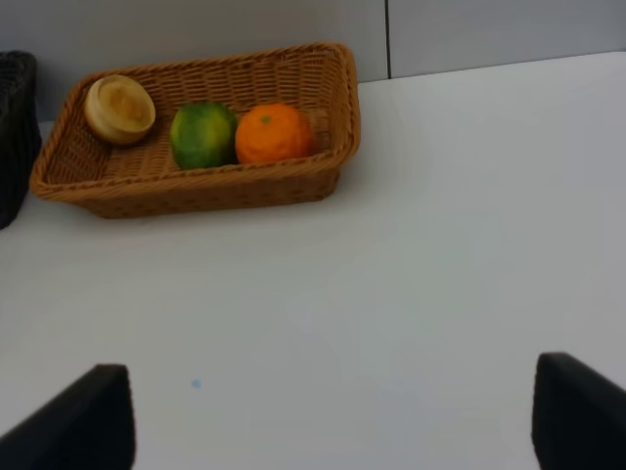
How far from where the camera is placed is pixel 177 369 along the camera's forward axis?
45.1 cm

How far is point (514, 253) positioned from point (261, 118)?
248 mm

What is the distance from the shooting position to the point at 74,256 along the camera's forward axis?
0.551m

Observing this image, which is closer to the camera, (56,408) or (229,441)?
(56,408)

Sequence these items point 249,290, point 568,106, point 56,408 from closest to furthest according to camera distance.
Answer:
point 56,408, point 249,290, point 568,106

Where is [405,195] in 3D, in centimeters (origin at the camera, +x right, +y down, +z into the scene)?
(8.7, -4.0, 54.5)

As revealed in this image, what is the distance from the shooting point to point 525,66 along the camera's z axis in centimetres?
65.6

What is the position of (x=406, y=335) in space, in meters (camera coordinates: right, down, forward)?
(0.072, 0.073, 0.444)

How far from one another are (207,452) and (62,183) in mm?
299

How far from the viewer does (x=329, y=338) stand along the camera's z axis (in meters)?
0.451

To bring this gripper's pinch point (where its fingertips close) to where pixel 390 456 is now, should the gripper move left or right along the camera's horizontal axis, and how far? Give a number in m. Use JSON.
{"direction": "right", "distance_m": 0.047}

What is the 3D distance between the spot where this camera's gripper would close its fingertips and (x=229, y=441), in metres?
0.313

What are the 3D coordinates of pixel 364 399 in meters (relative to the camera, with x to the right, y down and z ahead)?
(0.037, 0.112, 0.414)

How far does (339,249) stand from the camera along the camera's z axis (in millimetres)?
512

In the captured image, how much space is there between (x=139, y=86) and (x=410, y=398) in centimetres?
42.6

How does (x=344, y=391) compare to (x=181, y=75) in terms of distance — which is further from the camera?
(x=181, y=75)

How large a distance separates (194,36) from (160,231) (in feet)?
0.741

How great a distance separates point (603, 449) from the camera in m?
0.100

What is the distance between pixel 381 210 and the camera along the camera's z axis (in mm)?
537

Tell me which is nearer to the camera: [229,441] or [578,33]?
[229,441]

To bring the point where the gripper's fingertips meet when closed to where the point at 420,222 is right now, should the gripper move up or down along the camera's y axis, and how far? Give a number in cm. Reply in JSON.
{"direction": "up", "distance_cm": 4.5}

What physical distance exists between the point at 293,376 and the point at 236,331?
64 mm

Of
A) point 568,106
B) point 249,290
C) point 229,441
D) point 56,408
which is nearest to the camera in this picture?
point 56,408

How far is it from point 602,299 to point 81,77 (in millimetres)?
580

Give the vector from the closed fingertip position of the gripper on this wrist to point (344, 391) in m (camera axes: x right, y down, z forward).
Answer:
(0.019, 0.078, 0.300)

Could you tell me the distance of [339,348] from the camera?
0.444m

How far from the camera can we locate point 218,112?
55.5 cm
